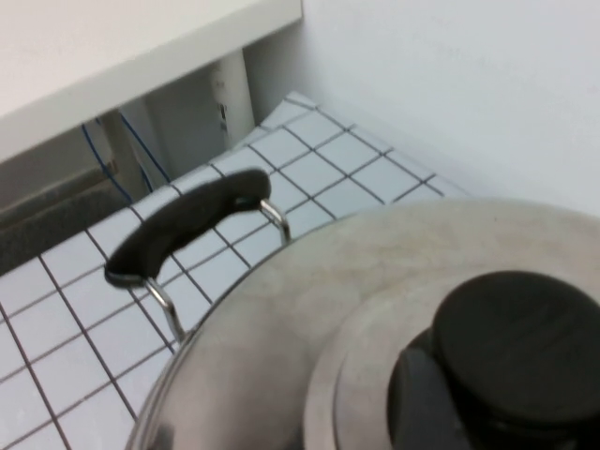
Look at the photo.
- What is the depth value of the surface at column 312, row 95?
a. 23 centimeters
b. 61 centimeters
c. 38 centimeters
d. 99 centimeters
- b
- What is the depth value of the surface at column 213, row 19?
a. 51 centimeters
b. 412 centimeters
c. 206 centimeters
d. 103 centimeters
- a
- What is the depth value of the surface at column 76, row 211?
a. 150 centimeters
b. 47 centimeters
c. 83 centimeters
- a
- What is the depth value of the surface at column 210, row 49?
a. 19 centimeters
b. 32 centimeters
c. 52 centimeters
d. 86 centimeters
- c
